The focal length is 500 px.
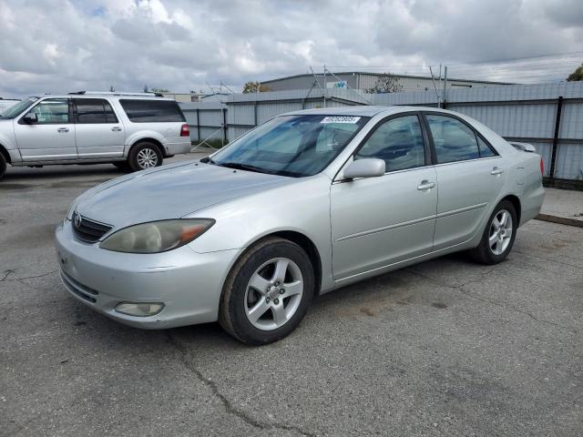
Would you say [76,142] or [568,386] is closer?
[568,386]

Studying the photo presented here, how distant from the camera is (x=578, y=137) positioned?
31.5 feet

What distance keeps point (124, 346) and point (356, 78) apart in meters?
31.7

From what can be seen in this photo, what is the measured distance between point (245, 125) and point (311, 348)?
16.4 meters

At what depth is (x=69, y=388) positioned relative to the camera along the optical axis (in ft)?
9.15

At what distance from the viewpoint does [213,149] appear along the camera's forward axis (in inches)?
785

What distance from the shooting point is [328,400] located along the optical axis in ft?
8.88

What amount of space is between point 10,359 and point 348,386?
6.77 feet

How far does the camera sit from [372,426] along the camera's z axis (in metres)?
2.50

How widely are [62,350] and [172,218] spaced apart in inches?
45.7

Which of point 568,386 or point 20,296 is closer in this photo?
point 568,386

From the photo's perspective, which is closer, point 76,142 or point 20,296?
point 20,296

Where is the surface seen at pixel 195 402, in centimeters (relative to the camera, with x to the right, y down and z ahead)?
(-51, 98, 267)

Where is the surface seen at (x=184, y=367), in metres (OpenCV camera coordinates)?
(-0.65, 0.90, 3.04)

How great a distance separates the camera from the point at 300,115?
457 cm

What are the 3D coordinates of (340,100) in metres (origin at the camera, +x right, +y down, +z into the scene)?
(1.44, -3.49, 14.91)

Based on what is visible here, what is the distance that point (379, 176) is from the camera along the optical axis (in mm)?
3646

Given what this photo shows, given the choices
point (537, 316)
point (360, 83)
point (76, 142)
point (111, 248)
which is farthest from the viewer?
point (360, 83)

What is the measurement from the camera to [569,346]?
3.38 m

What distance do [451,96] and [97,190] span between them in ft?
31.8

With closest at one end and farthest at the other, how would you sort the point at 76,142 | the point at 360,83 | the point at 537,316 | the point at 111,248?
1. the point at 111,248
2. the point at 537,316
3. the point at 76,142
4. the point at 360,83

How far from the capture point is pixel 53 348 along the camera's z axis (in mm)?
3232

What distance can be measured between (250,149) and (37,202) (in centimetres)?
563
